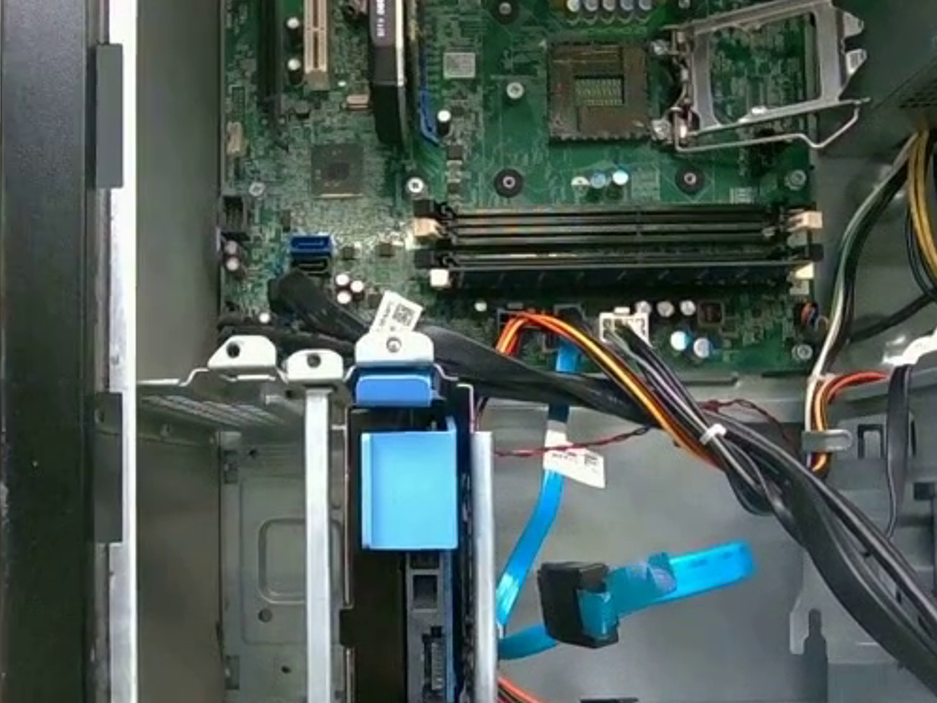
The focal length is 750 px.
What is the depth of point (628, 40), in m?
0.31
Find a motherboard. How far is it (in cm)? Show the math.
Position in the image: (457, 153)
Edge pixels: (225, 183), (811, 183)
Span in the image = 811 − 225 = 586 px
Physical span ≈ 24.2 cm
Distance = focal length × physical span / span in the image = 750 × 24.2 / 586 = 31.0 cm
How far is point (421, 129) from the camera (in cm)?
29.9
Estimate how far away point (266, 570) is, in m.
0.32
